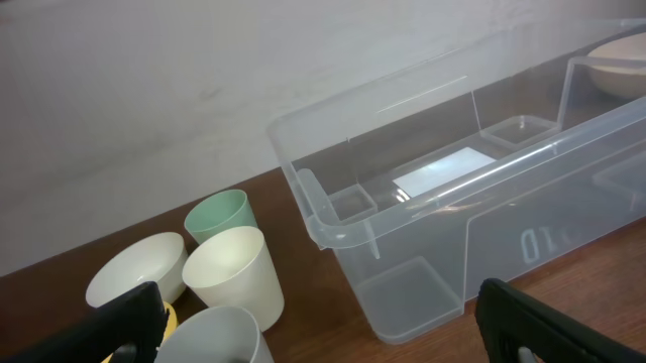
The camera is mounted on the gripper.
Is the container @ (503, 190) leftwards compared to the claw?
no
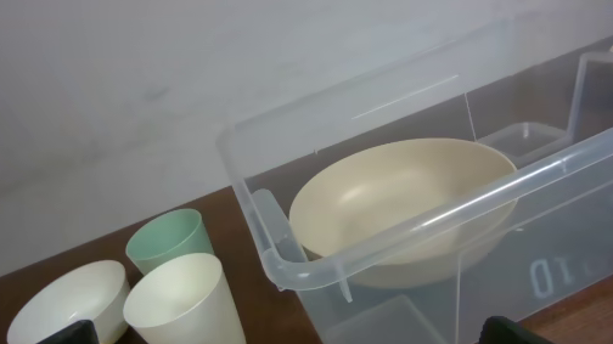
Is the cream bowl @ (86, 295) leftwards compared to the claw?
yes
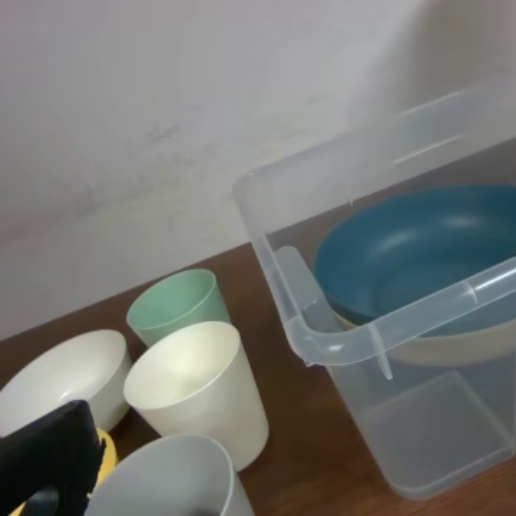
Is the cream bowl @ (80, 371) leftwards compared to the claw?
yes
